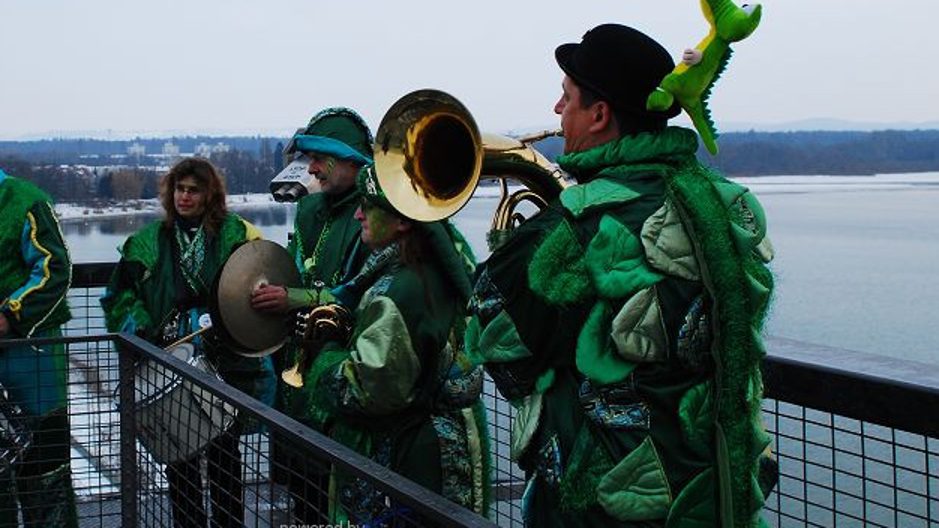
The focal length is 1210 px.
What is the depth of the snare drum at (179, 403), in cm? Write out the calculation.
Opposite edges: (142, 362), (198, 455)
Physical span ≈ 30.5 cm
Span in the image = sqrt((198 - 142)^2 + (455 - 362)^2) = 109 px
Depth = focal length * physical span / span in the image = 1210 * 30.5 / 109 = 338.6 cm
